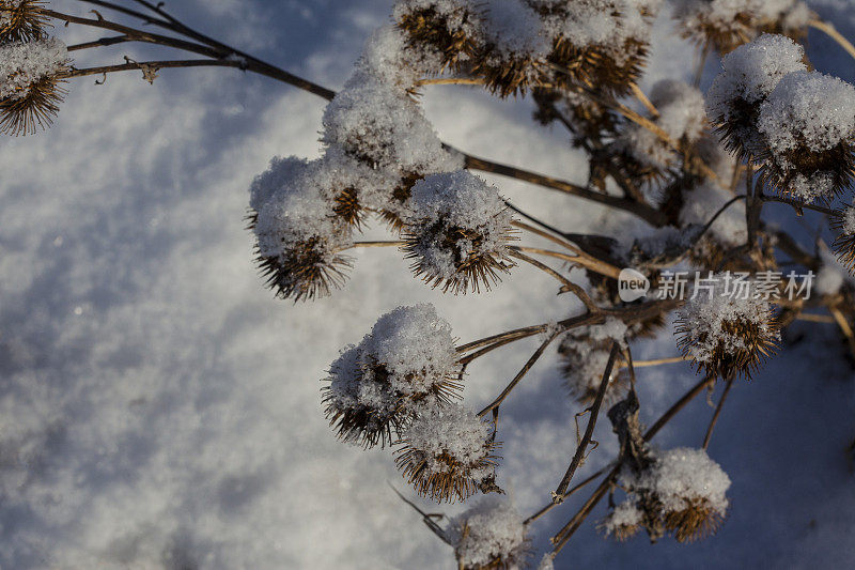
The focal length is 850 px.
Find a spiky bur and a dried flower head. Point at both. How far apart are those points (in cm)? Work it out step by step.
Spiky bur: pixel (392, 376), depth ≈ 17.8 cm
Dried flower head: pixel (299, 229), depth ≈ 19.2 cm
Difference across the image ≈ 3.9 cm
Depth difference = 19.2 − 17.8 = 1.4 cm
Distance = √(difference across the image² + depth difference²) = √(3.9² + 1.4²) = 4.1 cm
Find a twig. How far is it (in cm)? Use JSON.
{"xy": [589, 429], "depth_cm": 18.9}
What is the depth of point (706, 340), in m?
0.182
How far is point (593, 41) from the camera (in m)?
0.206
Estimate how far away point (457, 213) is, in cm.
17.2
